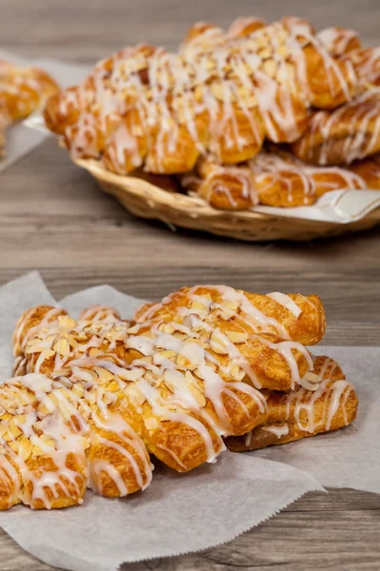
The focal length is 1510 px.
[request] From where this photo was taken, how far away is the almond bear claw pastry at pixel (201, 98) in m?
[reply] 0.686
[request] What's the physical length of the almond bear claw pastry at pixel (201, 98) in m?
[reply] 0.140
